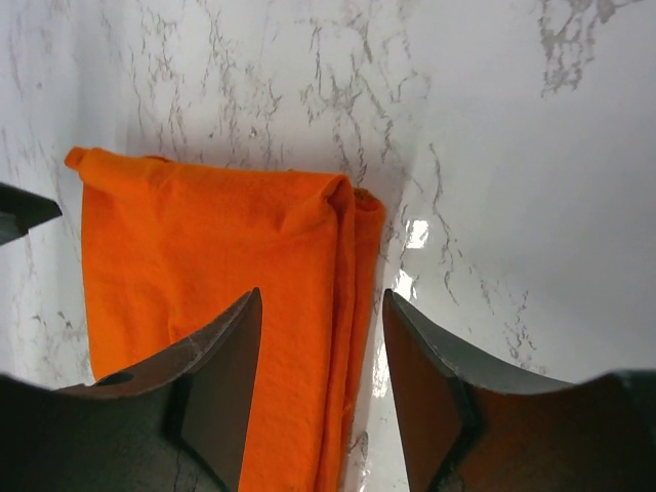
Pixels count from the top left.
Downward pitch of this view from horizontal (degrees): 55°
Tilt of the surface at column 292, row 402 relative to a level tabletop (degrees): 2°
